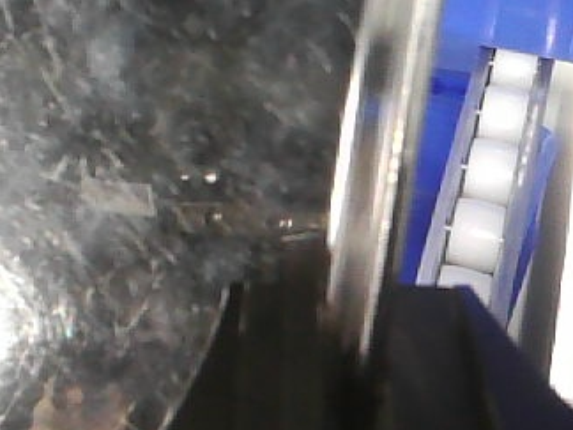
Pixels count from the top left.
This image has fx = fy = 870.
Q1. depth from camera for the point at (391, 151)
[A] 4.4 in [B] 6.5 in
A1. A

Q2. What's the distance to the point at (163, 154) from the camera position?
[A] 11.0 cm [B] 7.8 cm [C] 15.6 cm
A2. C

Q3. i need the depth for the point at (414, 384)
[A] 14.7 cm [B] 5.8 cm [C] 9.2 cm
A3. C

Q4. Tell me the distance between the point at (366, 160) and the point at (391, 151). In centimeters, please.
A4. 0.4 cm

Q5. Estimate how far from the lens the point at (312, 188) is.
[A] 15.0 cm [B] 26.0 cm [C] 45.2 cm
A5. A

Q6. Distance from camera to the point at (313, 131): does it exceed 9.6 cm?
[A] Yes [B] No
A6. A

